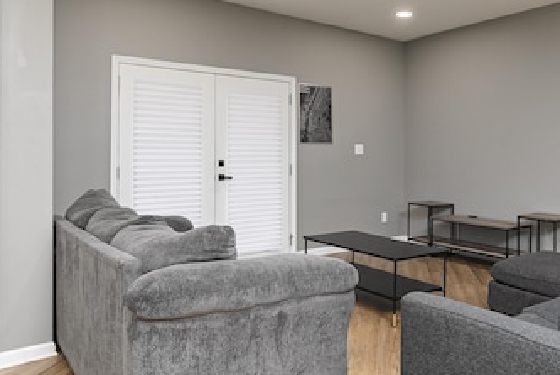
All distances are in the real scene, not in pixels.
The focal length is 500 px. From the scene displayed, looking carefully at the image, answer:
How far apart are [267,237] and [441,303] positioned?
3.77 metres

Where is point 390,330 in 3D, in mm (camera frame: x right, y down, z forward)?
(740, 931, 3329)

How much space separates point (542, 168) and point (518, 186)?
34cm

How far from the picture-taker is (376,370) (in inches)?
108

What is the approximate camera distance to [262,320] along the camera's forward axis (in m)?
2.05

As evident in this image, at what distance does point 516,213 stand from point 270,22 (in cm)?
326

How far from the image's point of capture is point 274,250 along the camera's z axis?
5.39 m

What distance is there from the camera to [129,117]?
4522 millimetres

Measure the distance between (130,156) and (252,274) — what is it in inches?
113

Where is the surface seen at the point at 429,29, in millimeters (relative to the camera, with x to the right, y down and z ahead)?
(1758, -1861, 5608)

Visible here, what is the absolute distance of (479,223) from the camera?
4.96 m

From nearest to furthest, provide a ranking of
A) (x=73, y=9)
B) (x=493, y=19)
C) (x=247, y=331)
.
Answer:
(x=247, y=331) < (x=73, y=9) < (x=493, y=19)

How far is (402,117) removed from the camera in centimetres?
633

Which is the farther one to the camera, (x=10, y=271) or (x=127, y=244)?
(x=10, y=271)

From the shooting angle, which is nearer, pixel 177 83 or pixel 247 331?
pixel 247 331

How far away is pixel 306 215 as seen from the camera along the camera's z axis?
557cm

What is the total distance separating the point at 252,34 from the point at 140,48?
112cm

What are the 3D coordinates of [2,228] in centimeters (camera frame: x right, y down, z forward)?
(-147, 21, 302)

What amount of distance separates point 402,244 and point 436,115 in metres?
2.55

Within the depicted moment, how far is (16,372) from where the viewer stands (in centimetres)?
300

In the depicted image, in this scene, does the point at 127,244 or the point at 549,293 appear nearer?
the point at 127,244

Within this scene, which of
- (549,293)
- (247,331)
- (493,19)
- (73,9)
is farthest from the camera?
(493,19)

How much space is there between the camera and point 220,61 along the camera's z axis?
4922mm
